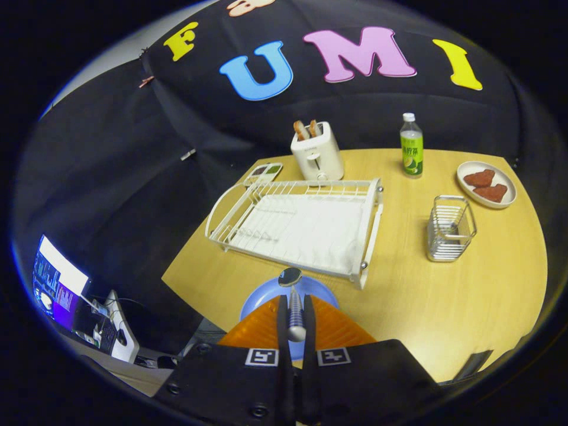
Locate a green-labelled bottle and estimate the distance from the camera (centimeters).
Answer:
(411, 146), 39.0 centimeters

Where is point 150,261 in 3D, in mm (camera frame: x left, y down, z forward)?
(742, 290, 853)

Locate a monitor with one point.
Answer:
(56, 280)

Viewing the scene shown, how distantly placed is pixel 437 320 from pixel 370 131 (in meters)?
0.754

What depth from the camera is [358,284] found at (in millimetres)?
295

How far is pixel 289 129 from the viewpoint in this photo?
31.49 inches

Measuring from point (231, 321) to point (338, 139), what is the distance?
82.8 cm

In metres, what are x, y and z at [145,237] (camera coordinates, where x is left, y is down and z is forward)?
(0.737, 0.137, 0.831)

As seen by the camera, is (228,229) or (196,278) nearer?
(196,278)

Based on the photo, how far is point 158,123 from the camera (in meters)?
0.764

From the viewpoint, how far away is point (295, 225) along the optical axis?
0.490 metres

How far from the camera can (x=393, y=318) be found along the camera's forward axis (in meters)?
0.237

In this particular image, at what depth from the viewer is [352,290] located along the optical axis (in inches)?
12.36

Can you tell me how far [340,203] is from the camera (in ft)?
1.586

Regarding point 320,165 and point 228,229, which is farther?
point 228,229

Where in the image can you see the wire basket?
(449, 229)

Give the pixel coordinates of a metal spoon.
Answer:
(293, 295)

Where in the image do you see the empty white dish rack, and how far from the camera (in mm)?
[299,227], 479 mm

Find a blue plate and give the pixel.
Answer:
[264,298]

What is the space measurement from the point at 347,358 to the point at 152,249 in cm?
110.9

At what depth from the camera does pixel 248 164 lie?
105.4 cm

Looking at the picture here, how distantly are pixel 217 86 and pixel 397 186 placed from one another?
91.0 cm

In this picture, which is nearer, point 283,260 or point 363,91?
point 283,260
